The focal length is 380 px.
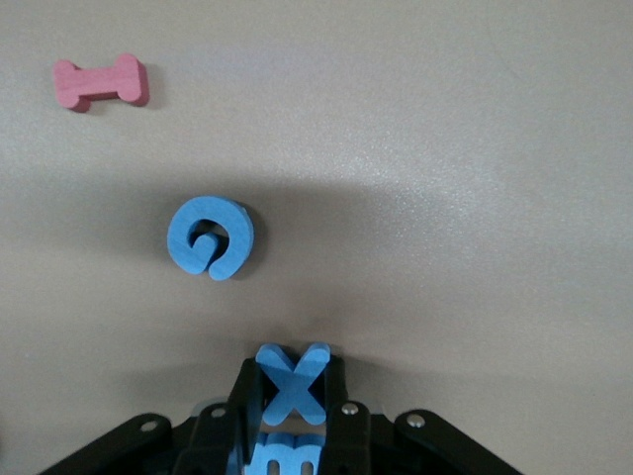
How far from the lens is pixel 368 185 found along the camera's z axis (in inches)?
5.81

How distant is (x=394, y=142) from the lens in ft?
0.48

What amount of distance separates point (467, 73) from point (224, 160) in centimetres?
9.8

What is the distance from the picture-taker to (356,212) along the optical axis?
149mm

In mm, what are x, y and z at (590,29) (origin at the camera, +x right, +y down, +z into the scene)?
(101, -78, 141)

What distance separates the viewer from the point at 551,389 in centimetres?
15.4

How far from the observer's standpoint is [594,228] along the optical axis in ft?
0.48

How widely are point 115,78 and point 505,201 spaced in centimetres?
15.4

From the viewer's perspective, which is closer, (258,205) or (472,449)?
(472,449)

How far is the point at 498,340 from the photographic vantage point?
0.500ft

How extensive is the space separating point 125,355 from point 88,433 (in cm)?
3.8

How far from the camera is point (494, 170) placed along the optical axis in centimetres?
14.6

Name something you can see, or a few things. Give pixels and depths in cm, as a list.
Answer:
- dark red letter (100,81): 13.9 cm

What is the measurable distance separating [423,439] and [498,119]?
11.5 cm

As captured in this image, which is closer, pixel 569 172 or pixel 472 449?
pixel 472 449

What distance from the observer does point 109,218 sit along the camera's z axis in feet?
0.49

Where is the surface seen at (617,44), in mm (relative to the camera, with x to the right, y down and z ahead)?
(111, -73, 141)
